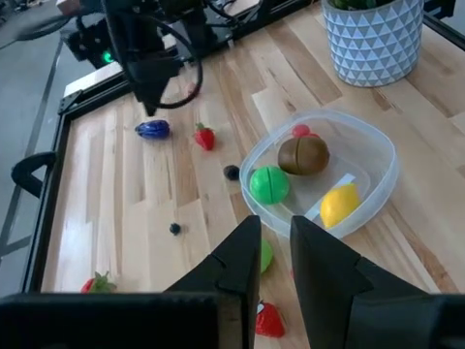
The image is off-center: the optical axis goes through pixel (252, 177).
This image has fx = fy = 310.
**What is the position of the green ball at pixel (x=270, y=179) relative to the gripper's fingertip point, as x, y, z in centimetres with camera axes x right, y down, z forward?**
(1.2, -1.6, 26.5)

